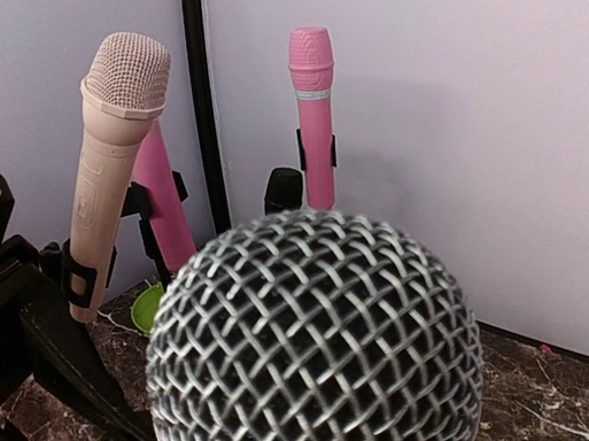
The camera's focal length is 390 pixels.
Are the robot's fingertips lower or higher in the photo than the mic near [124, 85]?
Lower.
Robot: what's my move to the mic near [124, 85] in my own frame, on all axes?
Left by 96 millimeters, up by 62 millimeters, forward by 122 millimeters.
